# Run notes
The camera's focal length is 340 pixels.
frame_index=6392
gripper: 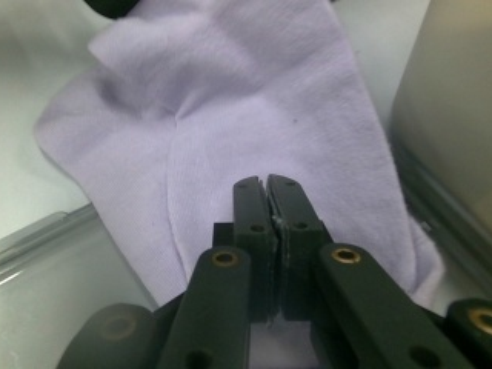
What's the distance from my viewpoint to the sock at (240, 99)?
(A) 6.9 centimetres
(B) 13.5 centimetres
(B)
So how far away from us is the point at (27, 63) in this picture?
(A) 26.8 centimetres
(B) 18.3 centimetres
(B)
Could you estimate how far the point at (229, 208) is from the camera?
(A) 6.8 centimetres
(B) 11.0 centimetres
(B)
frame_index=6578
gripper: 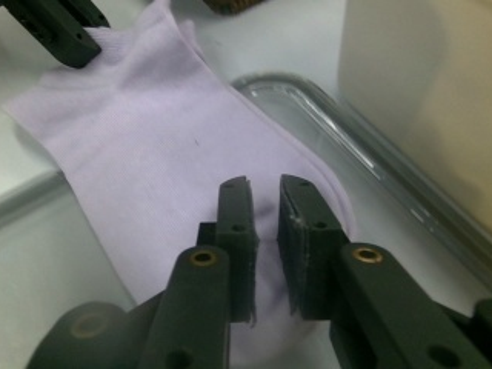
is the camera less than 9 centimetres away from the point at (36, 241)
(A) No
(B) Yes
(A)
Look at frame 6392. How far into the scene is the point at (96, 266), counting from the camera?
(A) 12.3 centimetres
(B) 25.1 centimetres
(A)
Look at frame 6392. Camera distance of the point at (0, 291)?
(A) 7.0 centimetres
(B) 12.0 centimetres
(B)
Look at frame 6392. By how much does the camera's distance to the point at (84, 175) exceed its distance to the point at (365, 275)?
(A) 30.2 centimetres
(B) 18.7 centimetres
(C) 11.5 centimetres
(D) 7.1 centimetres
(D)
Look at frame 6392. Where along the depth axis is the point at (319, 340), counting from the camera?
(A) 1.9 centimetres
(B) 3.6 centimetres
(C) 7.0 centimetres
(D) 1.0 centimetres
(C)
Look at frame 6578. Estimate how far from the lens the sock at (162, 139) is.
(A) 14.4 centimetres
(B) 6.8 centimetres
(A)
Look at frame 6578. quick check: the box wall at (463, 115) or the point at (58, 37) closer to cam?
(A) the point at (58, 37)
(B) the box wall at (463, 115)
(B)
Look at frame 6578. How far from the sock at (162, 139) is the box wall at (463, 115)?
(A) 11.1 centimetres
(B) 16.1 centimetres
(A)
